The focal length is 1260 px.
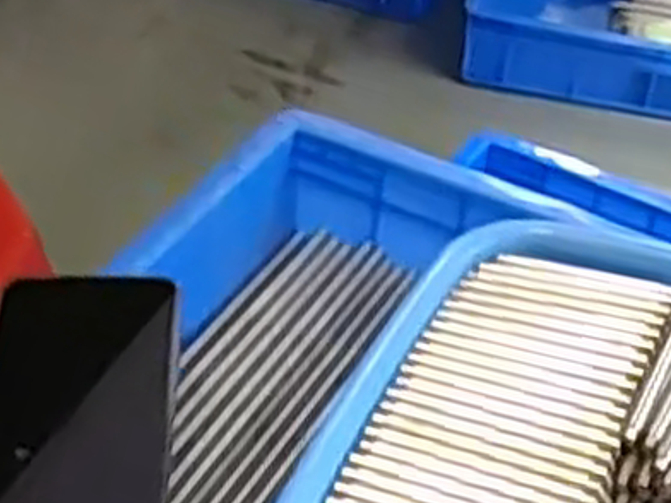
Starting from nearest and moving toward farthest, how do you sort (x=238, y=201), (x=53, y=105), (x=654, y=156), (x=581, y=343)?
1. (x=581, y=343)
2. (x=238, y=201)
3. (x=53, y=105)
4. (x=654, y=156)

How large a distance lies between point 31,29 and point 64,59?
0.059 meters

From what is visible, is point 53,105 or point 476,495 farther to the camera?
point 53,105

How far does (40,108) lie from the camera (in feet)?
5.077

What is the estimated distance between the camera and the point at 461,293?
579 mm

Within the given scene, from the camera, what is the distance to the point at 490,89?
1.632 m

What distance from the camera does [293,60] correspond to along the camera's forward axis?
1661mm

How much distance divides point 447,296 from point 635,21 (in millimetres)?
1185

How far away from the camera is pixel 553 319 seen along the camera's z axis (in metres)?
0.565

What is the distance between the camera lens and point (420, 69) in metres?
1.670

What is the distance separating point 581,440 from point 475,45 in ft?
3.743

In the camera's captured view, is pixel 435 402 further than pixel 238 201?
No

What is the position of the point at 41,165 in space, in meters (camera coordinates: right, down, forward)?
(-0.357, -0.106, 1.549)

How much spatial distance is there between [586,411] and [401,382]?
7.8 cm

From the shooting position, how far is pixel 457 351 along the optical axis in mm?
548

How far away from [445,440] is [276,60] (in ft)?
3.959

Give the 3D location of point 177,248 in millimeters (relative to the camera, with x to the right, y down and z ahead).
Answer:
(-73, -1, 587)

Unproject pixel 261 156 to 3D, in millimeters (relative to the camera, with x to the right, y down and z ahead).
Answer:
(-37, -48, 635)

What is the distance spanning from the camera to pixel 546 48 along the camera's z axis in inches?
62.16

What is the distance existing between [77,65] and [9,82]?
8.8 cm

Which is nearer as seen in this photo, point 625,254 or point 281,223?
point 625,254

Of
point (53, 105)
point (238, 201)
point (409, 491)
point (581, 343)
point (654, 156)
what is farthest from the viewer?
point (654, 156)

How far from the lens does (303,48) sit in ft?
5.549
